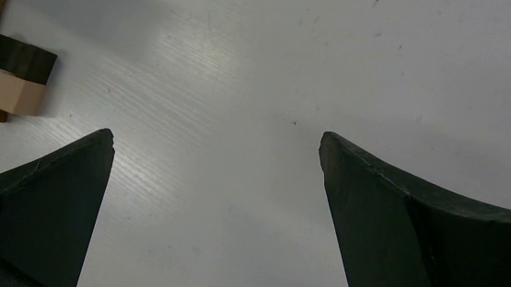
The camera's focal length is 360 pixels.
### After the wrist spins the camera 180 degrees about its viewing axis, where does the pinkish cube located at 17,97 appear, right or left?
Right.

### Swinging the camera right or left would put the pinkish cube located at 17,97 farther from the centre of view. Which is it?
Right.

